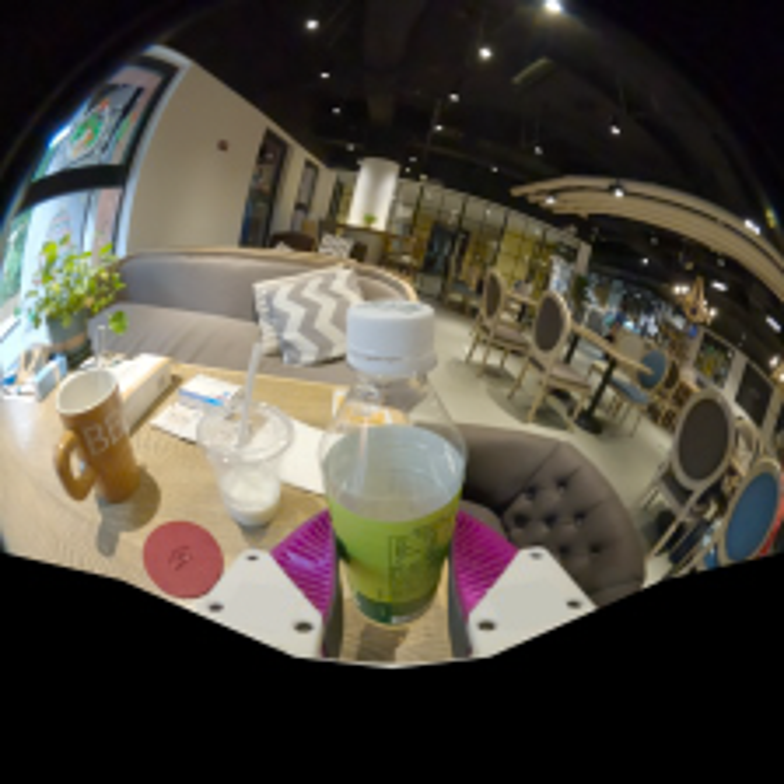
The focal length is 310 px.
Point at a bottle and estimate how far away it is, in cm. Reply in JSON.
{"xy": [393, 460], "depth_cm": 8.8}
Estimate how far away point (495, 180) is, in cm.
458.9
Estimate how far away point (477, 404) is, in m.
2.341
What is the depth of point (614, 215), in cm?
349.1
